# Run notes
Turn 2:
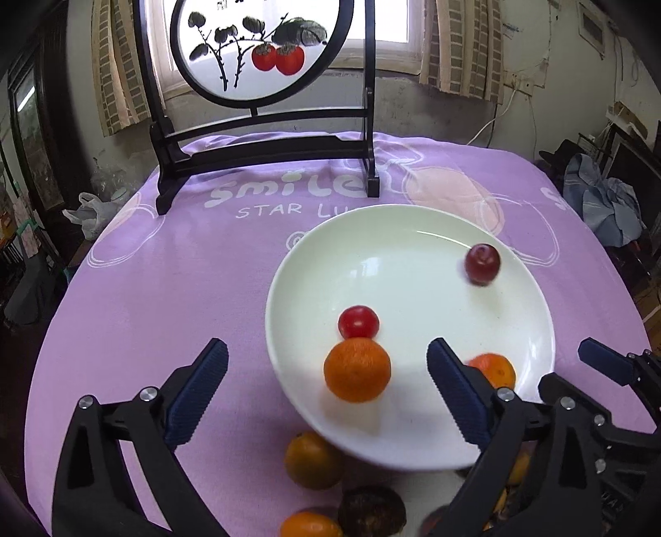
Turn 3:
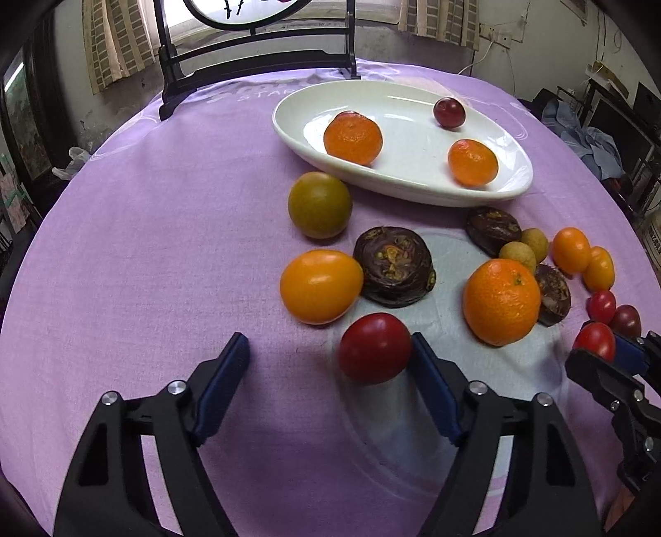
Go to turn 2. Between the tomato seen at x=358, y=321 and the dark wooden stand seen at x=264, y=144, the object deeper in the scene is the dark wooden stand.
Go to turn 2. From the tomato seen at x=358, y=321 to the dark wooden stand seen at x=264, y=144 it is 32.1 cm.
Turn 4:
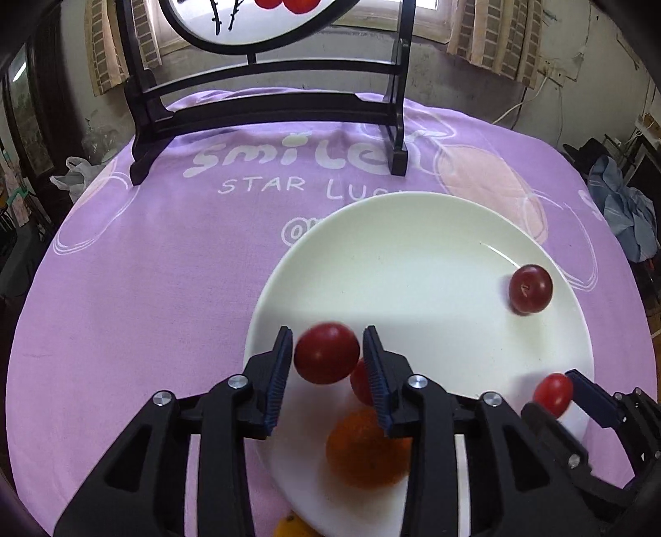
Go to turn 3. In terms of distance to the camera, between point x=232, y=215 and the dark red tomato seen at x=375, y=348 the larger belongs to point x=232, y=215.
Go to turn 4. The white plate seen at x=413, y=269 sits 17.9 cm from the camera.
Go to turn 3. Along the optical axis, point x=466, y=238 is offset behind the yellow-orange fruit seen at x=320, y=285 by 5.0 cm.
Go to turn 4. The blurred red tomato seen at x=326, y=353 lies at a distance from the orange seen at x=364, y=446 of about 4.8 cm.
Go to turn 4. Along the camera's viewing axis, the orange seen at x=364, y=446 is 8.9 cm out.
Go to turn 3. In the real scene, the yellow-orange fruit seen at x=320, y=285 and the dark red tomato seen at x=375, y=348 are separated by 3.4 cm, point to point.
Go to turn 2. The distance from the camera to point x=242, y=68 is 26.1 cm.
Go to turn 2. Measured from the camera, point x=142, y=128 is 78.5 cm away.
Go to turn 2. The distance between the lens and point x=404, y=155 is 41.4 cm.
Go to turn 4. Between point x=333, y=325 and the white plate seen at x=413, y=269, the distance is 8.4 cm.
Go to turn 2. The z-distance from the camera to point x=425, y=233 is 26.3 cm.
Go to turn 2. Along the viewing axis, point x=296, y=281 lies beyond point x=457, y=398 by 14.0 cm.
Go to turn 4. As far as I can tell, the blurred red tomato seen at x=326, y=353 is 11.8 cm from the camera.
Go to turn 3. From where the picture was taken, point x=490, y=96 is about 35.5 cm away.
